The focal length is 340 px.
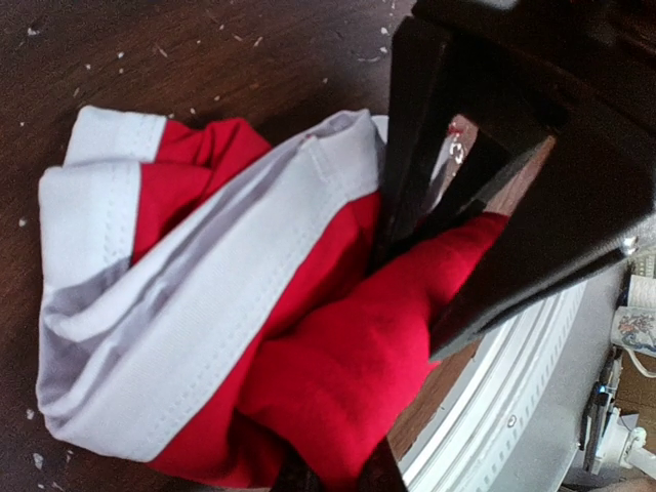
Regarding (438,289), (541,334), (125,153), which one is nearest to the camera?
(125,153)

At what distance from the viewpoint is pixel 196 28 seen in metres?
0.08

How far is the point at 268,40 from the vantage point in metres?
0.09

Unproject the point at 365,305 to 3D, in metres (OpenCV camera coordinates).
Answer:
(0.007, 0.012, 0.083)

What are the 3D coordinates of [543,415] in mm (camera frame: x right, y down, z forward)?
(205, 159, 277)

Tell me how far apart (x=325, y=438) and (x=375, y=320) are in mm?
30

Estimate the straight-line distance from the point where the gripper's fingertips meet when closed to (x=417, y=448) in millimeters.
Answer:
88

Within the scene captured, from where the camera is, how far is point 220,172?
0.07 meters

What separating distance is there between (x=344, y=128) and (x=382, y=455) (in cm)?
8.2

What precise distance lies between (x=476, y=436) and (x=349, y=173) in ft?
0.62

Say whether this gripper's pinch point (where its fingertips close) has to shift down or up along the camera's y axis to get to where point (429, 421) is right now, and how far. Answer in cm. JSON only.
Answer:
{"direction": "down", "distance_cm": 3.3}

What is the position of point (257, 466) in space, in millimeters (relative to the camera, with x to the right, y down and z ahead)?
(-21, 55, 77)

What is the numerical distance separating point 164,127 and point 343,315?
6.0 cm

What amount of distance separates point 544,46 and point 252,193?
6.5cm

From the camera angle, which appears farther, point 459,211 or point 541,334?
point 541,334

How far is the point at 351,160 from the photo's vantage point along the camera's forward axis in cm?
8.9

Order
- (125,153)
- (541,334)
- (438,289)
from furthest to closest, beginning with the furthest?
(541,334) > (438,289) > (125,153)

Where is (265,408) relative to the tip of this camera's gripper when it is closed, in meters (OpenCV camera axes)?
(-0.017, -0.018, -0.023)

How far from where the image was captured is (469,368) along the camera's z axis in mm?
176

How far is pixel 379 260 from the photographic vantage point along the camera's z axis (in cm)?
10.2

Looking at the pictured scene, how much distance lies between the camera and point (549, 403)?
0.28 meters

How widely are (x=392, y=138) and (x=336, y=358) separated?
55 mm

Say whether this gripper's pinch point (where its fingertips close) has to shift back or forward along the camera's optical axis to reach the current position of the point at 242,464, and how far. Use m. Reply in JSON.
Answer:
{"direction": "back", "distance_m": 0.020}

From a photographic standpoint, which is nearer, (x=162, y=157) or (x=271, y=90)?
(x=162, y=157)

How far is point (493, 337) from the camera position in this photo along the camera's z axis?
0.623 feet

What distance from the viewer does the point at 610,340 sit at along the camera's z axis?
51.6 cm
